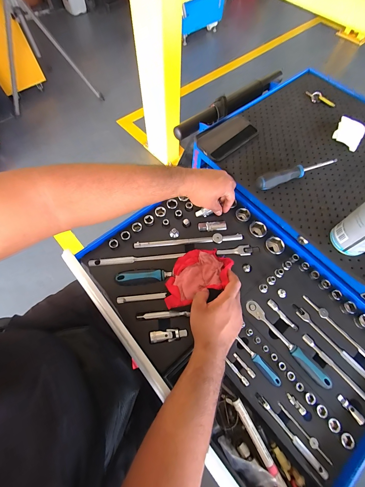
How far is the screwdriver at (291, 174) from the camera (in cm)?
48.4
